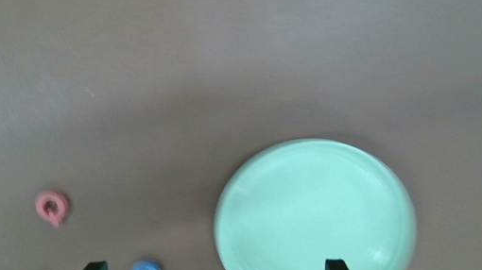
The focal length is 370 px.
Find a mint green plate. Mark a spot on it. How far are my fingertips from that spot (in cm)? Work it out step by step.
Where the fingertips would meet: at (217, 266), depth: about 16.4 cm
Mint green plate: at (311, 200), depth: about 38.9 cm
Forward = object depth - fingertip depth = 38.9 - 16.4 = 22.5 cm
Right of the fingertips: about 8.5 cm
Down from the fingertips: about 1.1 cm
Distance = sqrt(forward^2 + right^2 + down^2) = sqrt(22.5^2 + 8.5^2 + 1.1^2) = 24.1 cm
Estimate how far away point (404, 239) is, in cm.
37.2
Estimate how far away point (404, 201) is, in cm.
36.1
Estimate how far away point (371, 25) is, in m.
0.355
